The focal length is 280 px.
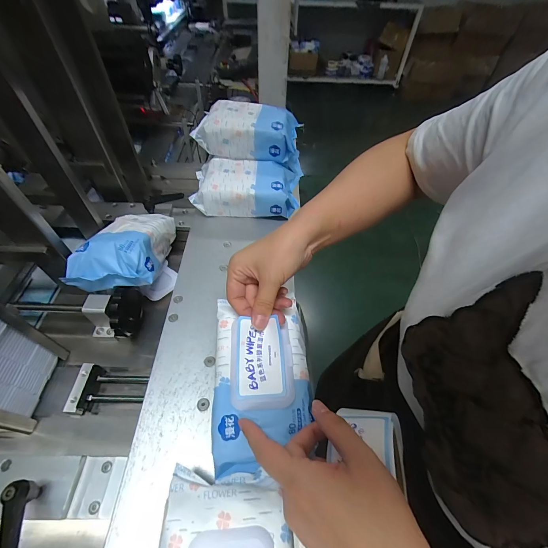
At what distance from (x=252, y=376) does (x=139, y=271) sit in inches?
8.48

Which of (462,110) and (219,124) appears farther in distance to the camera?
(219,124)

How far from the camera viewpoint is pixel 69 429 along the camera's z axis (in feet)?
1.11

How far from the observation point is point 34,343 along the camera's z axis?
337 mm

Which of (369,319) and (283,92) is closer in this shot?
(283,92)

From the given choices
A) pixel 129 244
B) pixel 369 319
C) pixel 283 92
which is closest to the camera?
pixel 129 244

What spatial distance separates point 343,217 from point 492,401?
21.0cm

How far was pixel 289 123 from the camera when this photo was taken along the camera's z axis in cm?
51.1

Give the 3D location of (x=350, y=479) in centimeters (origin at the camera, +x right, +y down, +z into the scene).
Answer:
(5.0, 13.4, 18.1)

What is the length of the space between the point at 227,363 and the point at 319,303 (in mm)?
1333

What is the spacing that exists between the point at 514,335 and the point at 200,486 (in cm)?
25.6

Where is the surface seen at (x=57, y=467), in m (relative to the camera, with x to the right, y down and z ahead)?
(-0.216, 0.193, 0.276)

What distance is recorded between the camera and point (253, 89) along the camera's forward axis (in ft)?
3.58

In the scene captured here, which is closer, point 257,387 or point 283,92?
point 257,387

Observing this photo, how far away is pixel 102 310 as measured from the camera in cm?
37.3

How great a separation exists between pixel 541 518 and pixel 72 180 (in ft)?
1.82

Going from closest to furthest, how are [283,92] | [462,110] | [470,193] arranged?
[470,193]
[462,110]
[283,92]

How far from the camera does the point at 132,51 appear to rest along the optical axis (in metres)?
0.54

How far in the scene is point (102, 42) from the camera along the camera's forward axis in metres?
0.50

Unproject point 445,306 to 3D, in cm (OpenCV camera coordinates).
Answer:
(13.2, 2.5, 21.4)

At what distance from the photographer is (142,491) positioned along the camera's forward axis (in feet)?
0.88

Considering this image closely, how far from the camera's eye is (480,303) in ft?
0.62

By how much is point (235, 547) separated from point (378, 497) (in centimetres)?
11.2
